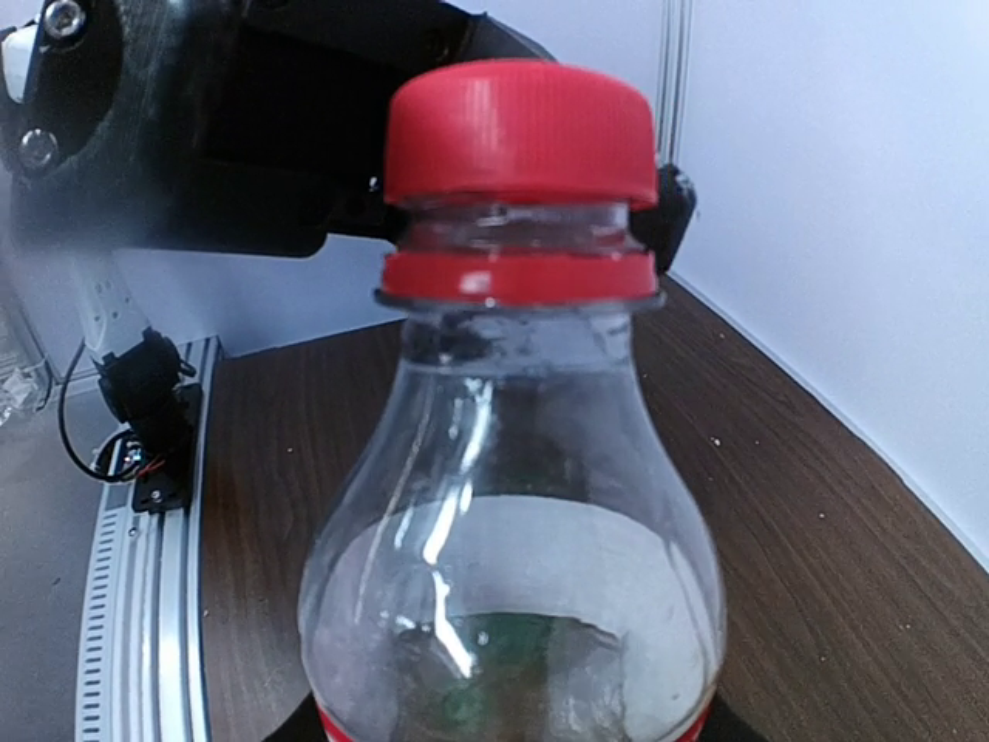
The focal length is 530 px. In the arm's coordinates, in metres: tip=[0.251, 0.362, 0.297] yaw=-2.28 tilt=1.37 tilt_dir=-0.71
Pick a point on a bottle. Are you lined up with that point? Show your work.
Bottle: at (513, 580)
Going straight down, the gripper lands at: (510, 649)
Gap right in the picture ~ 0.000 m
Gap up in the picture ~ -0.011 m (as if seen from straight overhead; perspective puts the point's pixel above the landing spot)
Picture right, in the arm's axes = (cos(yaw), sin(yaw)) = (cos(-2.28), sin(-2.28)) = (-0.651, -0.759)
Picture up, in the arm's axes = (-sin(yaw), cos(yaw)) = (0.759, -0.651)
Move = gap right * picture right + gap up * picture up = 0.000 * (-0.651, -0.759) + (-0.011) * (0.759, -0.651) = (-0.008, 0.007) m
Goal = tip + move = (0.251, 0.362) + (-0.008, 0.007) = (0.243, 0.369) m
Length of the move = sqrt((-0.008)**2 + 0.007**2) = 0.011 m
Lined up (within 0.02 m)? 0.011 < 0.02, so yes
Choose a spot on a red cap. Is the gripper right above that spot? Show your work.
Red cap: at (506, 130)
Going straight down, the gripper lands at: (510, 649)
Gap right in the picture ~ 0.000 m
Gap up in the picture ~ 0.014 m
Picture right, in the arm's axes = (cos(yaw), sin(yaw)) = (cos(-2.28), sin(-2.28)) = (-0.651, -0.759)
Picture up, in the arm's axes = (-sin(yaw), cos(yaw)) = (0.759, -0.651)
Move = gap right * picture right + gap up * picture up = 0.000 * (-0.651, -0.759) + 0.014 * (0.759, -0.651) = (0.011, -0.009) m
Goal = tip + move = (0.251, 0.362) + (0.011, -0.009) = (0.262, 0.353) m
Length of the move = sqrt(0.011**2 + (-0.009)**2) = 0.014 m
Lined up (within 0.02 m)? 0.014 < 0.02, so yes
